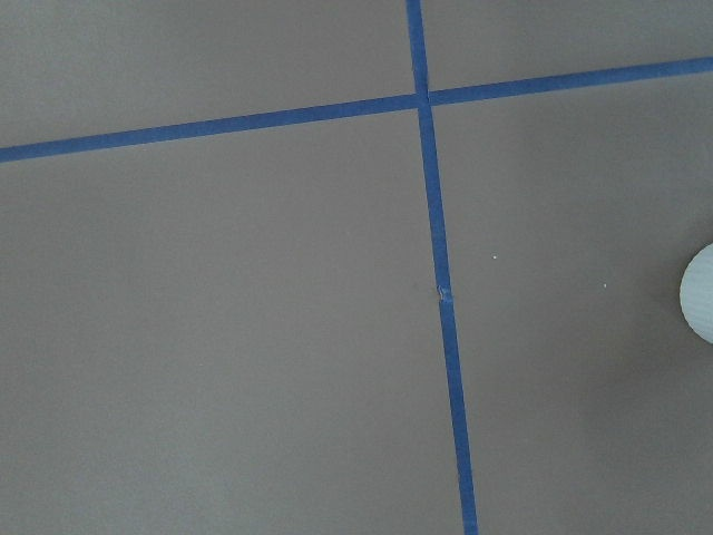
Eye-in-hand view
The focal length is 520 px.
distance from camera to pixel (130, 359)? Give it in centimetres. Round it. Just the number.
37
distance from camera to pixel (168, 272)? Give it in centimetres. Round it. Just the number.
37
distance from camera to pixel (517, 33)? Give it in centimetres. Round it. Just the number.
35
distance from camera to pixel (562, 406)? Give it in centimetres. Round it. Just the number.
37
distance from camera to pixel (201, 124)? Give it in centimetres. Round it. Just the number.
36
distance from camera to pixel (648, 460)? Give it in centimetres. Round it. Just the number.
37
